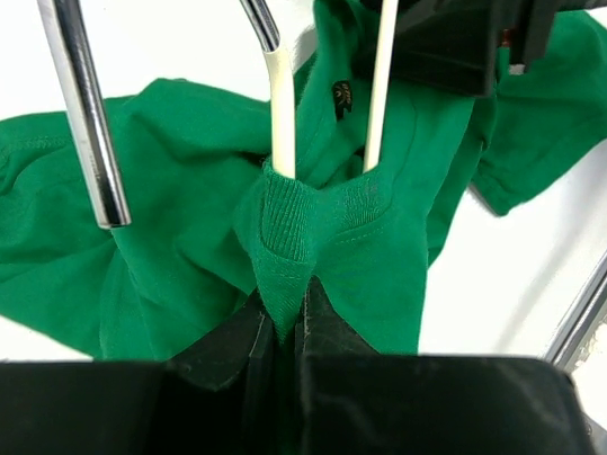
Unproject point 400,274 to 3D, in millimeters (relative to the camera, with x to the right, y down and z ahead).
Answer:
(45, 22, 203)

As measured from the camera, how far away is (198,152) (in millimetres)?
223

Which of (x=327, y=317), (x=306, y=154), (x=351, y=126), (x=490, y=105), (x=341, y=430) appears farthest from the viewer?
(x=490, y=105)

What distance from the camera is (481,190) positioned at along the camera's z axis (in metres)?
0.285

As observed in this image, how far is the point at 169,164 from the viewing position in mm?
224

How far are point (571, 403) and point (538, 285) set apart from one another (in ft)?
0.967

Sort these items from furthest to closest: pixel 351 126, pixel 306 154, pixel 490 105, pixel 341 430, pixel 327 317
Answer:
1. pixel 490 105
2. pixel 351 126
3. pixel 306 154
4. pixel 327 317
5. pixel 341 430

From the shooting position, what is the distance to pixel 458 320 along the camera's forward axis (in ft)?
0.919

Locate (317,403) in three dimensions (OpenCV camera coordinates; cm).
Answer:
(0.1, 1.4, 3.4)

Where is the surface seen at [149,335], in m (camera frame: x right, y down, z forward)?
(-0.075, 0.052, 0.212)

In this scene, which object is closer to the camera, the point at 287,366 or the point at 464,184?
the point at 287,366

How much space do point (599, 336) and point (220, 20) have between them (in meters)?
0.319

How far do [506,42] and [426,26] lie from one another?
0.038 m

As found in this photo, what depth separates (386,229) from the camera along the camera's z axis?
0.198m

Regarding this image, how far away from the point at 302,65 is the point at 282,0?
0.048 metres

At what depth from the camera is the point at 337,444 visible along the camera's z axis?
0.031 meters

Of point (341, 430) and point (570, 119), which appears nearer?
point (341, 430)

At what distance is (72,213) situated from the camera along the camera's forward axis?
236 mm

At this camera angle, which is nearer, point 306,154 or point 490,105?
point 306,154

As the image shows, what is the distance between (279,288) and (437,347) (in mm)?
192

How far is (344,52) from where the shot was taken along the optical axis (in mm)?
244

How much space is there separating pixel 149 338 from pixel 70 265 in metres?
0.065

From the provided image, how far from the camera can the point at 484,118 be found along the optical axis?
27.0 cm
